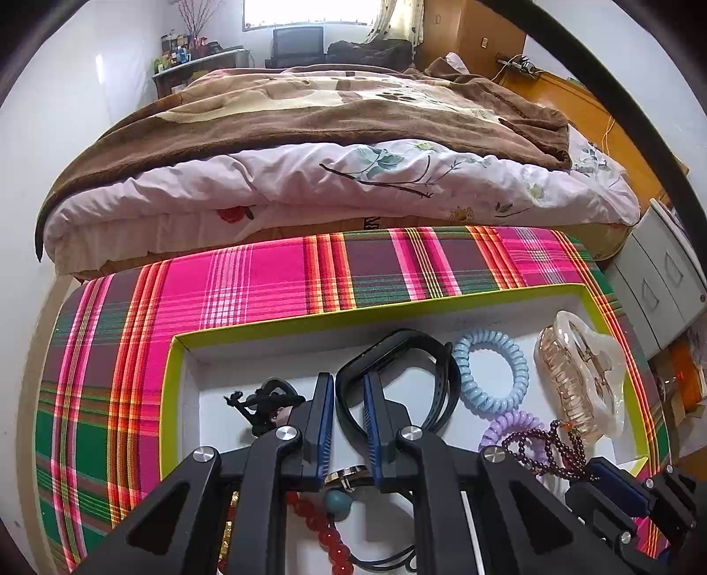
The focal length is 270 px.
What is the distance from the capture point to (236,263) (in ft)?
0.61

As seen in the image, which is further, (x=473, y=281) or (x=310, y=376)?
(x=473, y=281)

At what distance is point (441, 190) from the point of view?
429 millimetres

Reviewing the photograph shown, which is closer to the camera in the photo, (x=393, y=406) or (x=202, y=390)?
(x=393, y=406)

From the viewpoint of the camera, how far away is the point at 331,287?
18.0 cm

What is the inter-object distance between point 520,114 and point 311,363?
4.541 feet

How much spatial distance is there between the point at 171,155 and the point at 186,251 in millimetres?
196

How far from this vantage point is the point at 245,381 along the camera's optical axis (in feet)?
0.45

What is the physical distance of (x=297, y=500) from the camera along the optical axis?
0.10 meters

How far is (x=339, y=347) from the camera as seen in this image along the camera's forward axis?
144mm

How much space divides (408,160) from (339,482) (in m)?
0.47

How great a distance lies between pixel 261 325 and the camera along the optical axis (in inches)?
4.89

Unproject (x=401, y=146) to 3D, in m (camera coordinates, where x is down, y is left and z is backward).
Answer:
(-0.300, -0.095, -0.432)

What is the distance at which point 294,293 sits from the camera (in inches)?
6.88

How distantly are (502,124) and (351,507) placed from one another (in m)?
1.19

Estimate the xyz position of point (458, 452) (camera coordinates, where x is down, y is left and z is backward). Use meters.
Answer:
(0.044, -0.033, -0.070)

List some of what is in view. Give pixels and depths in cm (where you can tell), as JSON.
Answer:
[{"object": "black band", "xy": [398, 349]}, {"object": "bed", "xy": [309, 132], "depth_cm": 42.8}, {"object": "plaid cloth", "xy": [273, 279], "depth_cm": 18.0}]

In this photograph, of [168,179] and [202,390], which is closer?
[202,390]
